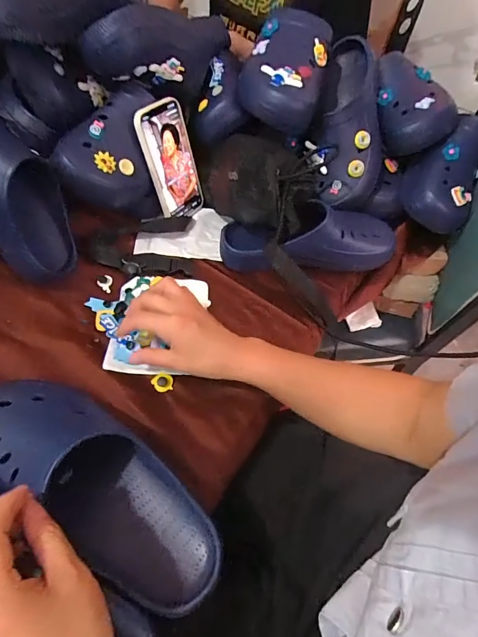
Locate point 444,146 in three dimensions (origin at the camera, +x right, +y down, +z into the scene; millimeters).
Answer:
(313, -261, 588)

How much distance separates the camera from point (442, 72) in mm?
1411

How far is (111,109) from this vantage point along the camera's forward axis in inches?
20.16

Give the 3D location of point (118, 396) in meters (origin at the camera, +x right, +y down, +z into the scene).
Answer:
(-0.138, 0.090, 0.442)

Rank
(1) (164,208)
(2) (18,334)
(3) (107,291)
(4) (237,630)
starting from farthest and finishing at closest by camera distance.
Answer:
(1) (164,208), (3) (107,291), (2) (18,334), (4) (237,630)

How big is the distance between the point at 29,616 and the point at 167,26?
63.2cm

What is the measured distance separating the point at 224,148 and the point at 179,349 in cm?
35.7

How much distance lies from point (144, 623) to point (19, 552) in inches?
4.36

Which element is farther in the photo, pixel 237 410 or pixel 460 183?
pixel 460 183

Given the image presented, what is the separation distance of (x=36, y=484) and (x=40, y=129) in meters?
0.45

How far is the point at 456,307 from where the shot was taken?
2.138 ft

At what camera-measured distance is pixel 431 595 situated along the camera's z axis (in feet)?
0.77

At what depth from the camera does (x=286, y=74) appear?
516 millimetres

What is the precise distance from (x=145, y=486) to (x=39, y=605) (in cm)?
14.8

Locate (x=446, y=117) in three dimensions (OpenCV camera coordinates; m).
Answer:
(0.317, -0.306, 0.590)

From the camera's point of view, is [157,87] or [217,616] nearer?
[217,616]

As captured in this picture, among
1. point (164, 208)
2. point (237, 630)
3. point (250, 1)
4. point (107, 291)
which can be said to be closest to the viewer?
point (237, 630)

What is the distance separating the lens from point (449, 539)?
0.24 metres

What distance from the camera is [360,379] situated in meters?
0.43

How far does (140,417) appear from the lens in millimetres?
433

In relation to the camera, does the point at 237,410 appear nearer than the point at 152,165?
Yes

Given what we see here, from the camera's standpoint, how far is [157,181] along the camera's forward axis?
21.95 inches

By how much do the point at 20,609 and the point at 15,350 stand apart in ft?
1.04
